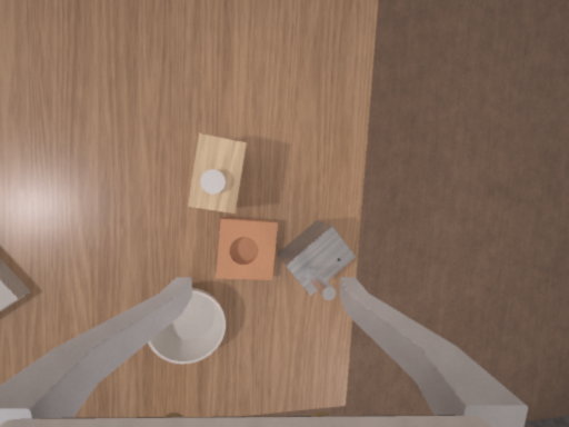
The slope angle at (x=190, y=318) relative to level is 0°.
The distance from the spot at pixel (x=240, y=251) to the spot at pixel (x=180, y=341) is 143 mm.
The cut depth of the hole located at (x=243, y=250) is 14 mm.
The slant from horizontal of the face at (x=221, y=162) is 0°.
